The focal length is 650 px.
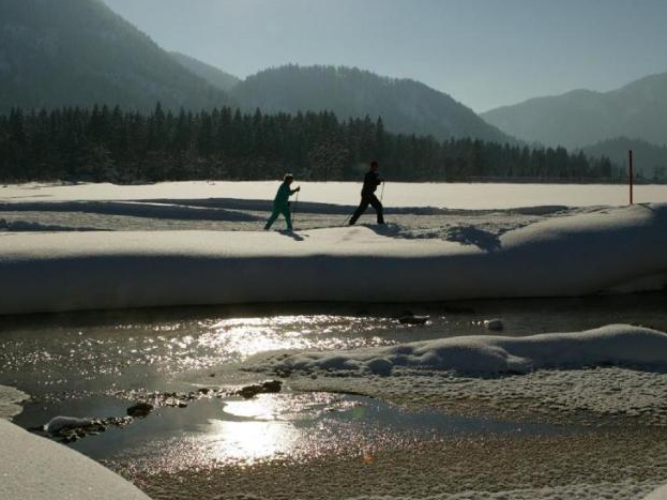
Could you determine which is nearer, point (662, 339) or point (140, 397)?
point (140, 397)

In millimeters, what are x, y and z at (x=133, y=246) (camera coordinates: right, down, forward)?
(-3722, -66, 11948)

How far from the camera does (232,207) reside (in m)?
24.2

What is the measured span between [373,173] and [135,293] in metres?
7.79

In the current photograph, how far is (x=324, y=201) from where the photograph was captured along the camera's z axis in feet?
88.5

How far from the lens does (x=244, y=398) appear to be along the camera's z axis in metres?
6.57

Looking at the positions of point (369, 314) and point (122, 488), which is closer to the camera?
point (122, 488)

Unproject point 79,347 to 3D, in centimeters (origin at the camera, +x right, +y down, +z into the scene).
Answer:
(-337, 129, 856)

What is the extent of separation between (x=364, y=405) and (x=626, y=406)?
2.45m

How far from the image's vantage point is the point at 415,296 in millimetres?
11824

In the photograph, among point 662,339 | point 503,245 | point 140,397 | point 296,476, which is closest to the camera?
point 296,476

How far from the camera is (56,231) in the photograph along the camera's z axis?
657 inches

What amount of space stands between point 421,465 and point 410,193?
95.0ft

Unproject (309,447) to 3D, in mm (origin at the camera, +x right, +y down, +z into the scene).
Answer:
(-198, 1581, 5301)

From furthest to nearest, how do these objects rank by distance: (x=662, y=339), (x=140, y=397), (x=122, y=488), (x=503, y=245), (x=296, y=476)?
(x=503, y=245) → (x=662, y=339) → (x=140, y=397) → (x=296, y=476) → (x=122, y=488)

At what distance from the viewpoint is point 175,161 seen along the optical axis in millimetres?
76464

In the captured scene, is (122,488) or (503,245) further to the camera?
(503,245)

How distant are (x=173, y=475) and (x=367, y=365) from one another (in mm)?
3076

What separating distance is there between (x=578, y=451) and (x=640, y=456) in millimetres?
440

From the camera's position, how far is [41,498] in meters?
2.67

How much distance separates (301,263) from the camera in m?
11.9

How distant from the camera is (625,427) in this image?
226 inches

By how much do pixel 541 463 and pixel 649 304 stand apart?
26.6 feet
